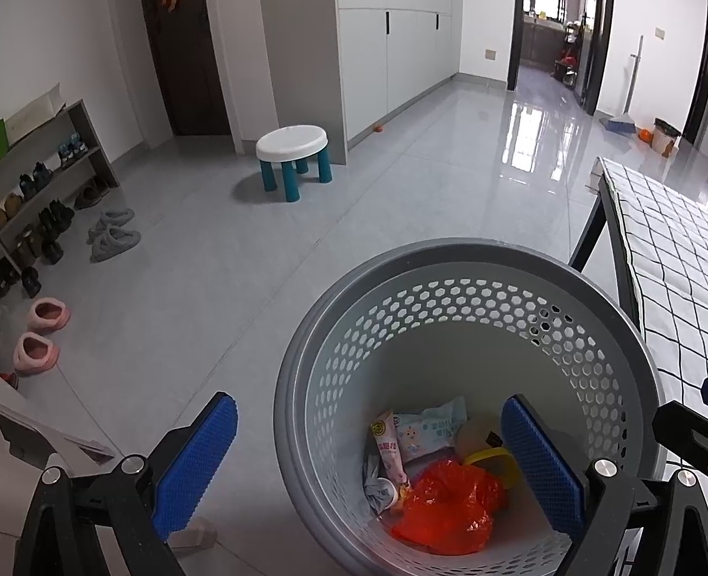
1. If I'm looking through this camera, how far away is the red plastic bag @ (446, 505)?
25.0 cm
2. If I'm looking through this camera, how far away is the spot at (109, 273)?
100.0 cm
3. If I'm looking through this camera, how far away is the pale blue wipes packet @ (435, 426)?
36.6 cm
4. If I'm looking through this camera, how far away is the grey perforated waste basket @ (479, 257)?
26.1 cm
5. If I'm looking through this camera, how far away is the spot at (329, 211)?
110.3 cm
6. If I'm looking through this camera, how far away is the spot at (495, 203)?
111.7 cm
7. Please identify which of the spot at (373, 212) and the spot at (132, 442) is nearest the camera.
the spot at (132, 442)
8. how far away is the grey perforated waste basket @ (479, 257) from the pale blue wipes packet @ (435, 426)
21.8 cm
